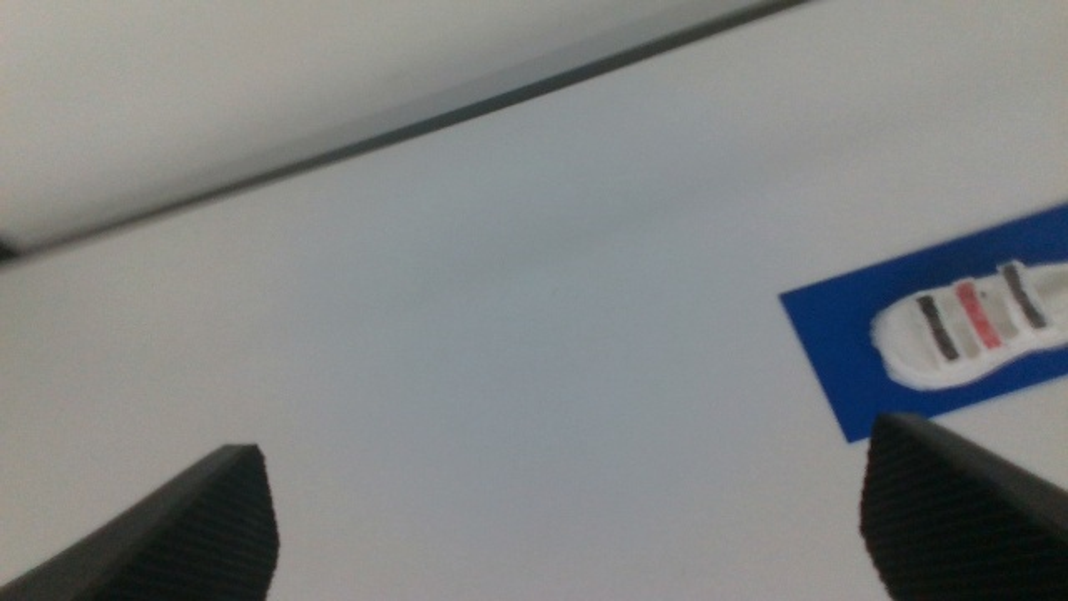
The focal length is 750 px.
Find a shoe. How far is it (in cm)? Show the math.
Position in the image: (978, 326)
Endpoints: (962, 279), (992, 370)
Size in pixels = sqrt((992 - 962)^2 + (370 - 279)^2) = 96 px
Real size ≈ 5.7 cm
Depth = focal length * real size / size in pixels = 750 * 5.7 / 96 = 44.5 cm
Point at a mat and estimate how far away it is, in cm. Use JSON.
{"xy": [835, 341], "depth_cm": 46.4}
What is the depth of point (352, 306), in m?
0.530
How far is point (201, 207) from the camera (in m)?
0.581
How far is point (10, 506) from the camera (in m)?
0.502
